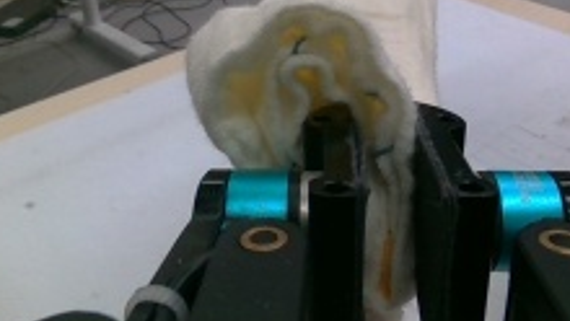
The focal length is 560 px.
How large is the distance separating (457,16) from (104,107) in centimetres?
38.9

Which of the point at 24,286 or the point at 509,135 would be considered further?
the point at 509,135

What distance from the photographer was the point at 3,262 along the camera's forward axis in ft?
1.160

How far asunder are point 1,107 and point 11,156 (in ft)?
4.806

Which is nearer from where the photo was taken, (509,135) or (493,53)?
(509,135)

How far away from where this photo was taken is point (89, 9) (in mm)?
1996

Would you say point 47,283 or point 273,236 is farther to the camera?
point 47,283

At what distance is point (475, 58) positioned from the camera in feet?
1.761

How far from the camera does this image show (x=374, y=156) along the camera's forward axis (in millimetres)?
98

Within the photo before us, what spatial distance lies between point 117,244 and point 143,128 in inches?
5.13

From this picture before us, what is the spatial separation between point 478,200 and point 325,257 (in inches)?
0.90

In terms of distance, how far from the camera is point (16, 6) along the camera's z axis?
7.423ft

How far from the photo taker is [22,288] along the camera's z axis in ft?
1.101

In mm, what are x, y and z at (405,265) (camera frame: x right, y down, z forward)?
(21, 18, 98)

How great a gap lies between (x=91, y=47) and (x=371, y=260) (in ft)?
6.917

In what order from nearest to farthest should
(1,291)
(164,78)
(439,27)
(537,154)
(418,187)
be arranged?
(418,187) → (1,291) → (537,154) → (164,78) → (439,27)

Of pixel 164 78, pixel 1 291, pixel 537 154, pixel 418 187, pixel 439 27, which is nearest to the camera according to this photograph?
pixel 418 187

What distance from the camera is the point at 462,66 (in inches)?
20.67

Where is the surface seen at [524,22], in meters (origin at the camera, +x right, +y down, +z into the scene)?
(0.268, -0.155, 0.602)

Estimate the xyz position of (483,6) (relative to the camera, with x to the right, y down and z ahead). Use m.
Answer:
(0.233, -0.181, 0.637)

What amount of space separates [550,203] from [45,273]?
0.325 meters

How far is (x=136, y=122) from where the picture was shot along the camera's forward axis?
1.537 ft

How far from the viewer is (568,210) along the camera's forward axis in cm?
7.7
